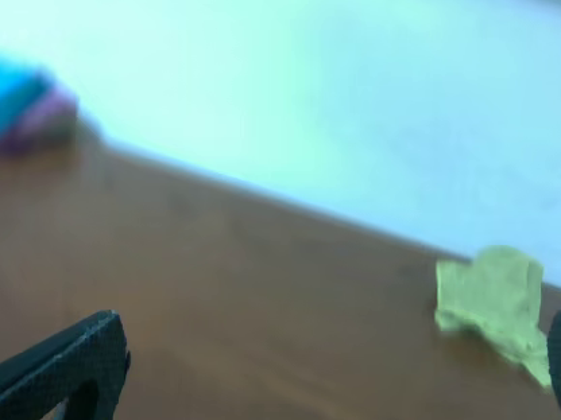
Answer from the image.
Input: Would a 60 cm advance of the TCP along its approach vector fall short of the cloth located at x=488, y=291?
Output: Nope
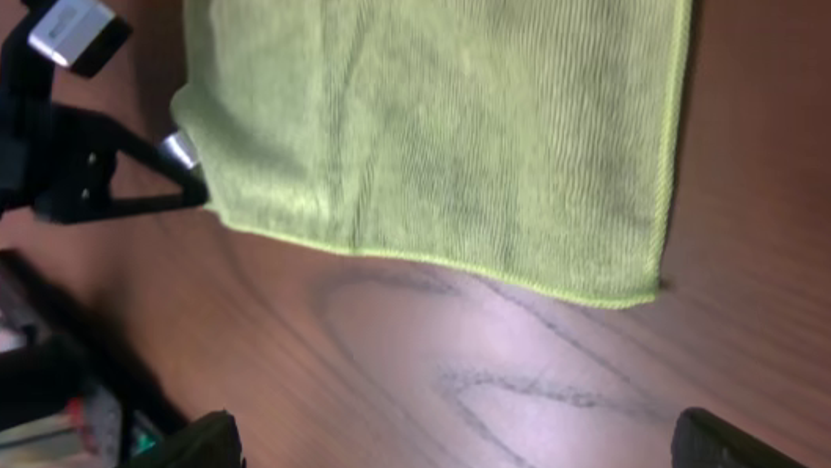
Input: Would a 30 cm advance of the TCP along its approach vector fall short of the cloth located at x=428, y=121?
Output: Nope
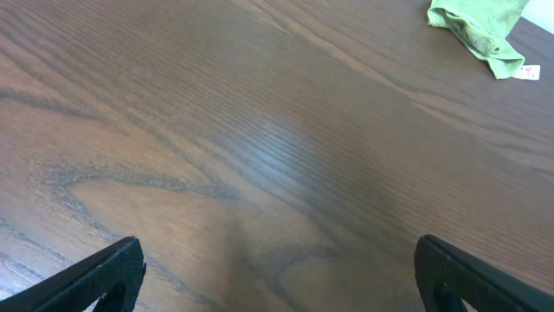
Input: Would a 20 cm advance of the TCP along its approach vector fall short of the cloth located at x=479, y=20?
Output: Yep
